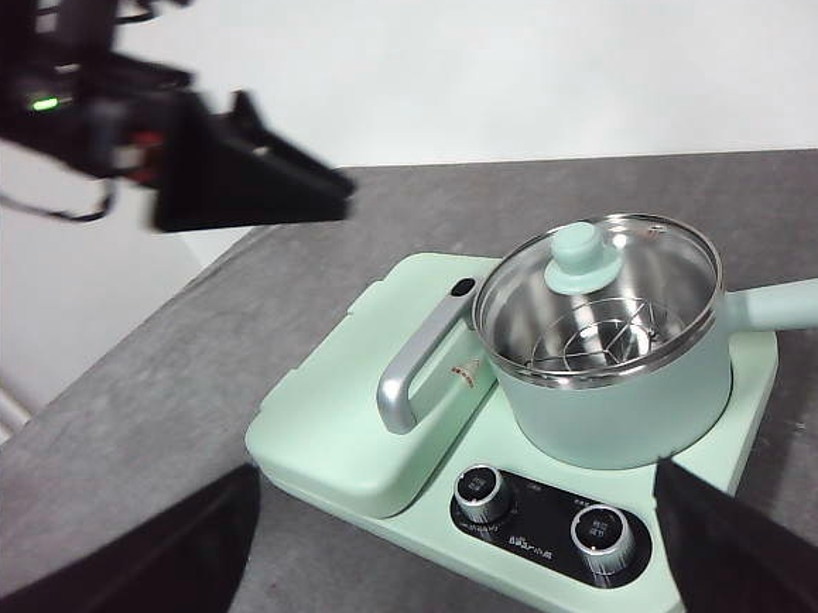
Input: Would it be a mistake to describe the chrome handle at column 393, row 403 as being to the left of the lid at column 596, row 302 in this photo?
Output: no
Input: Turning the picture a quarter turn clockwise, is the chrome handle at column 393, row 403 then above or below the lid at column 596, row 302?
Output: above
